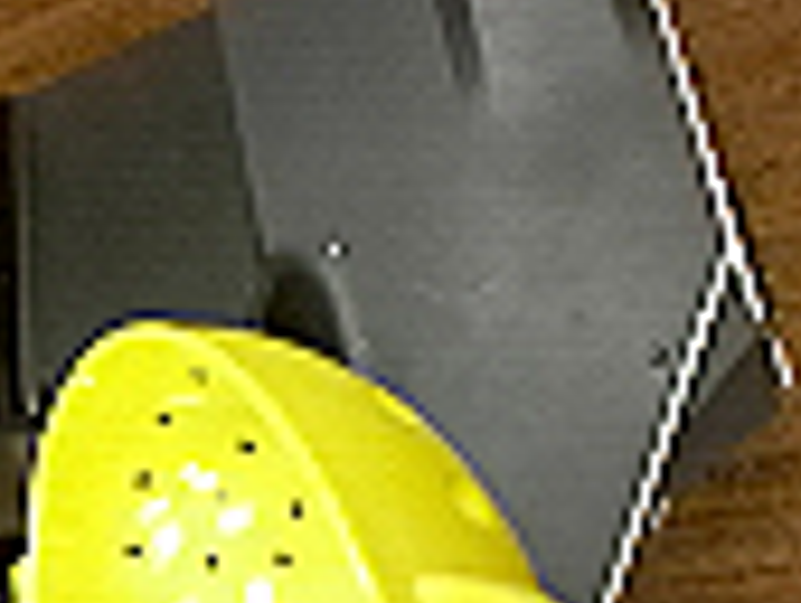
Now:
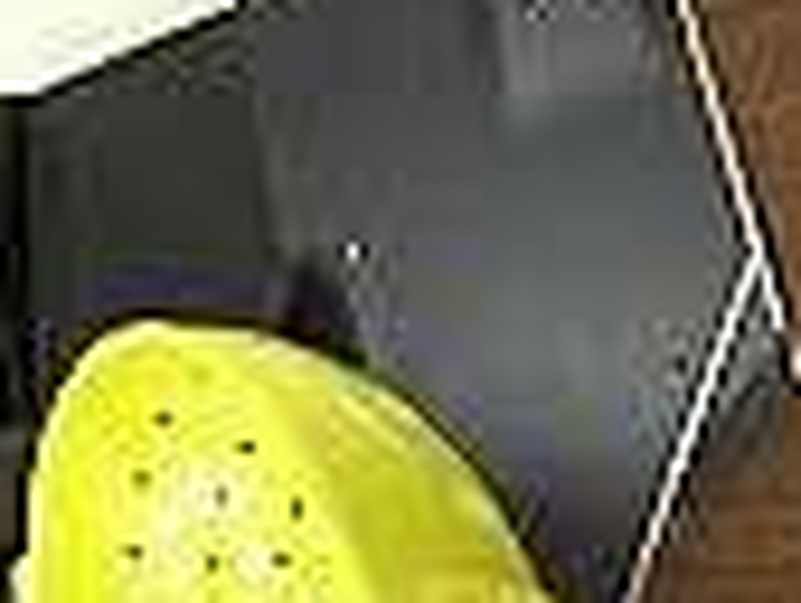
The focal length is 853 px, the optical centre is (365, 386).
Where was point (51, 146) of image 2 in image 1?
[35, 149]
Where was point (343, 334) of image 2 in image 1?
[327, 330]
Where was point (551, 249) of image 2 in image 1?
[531, 243]
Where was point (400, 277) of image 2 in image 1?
[382, 275]
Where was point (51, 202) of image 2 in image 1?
[34, 204]
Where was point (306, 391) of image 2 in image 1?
moved
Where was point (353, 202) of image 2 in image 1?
[334, 200]
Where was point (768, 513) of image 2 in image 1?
[747, 503]
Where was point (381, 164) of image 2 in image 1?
[362, 162]
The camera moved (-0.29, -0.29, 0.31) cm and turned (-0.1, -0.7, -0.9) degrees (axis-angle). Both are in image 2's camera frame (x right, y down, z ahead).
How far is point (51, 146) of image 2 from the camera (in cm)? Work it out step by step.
Same point in image 1: (35, 149)
Lens distortion: small
Corrected for the turn = (35, 149) rotated by (0.1, 0.7, 0.9) degrees = (51, 143)
Shift in y = 143 − 146 = -3 px, too small to triangulate
Estimated depth ≈ 59.0 cm
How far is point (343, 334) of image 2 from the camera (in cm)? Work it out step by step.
Same point in image 1: (327, 330)
Lens distortion: small
Corrected for the turn = (327, 330) rotated by (0.1, 0.7, 0.9) degrees = (338, 328)
Shift in y = 328 − 334 = -6 px, too small to triangulate
Estimated depth ≈ 44.8 cm
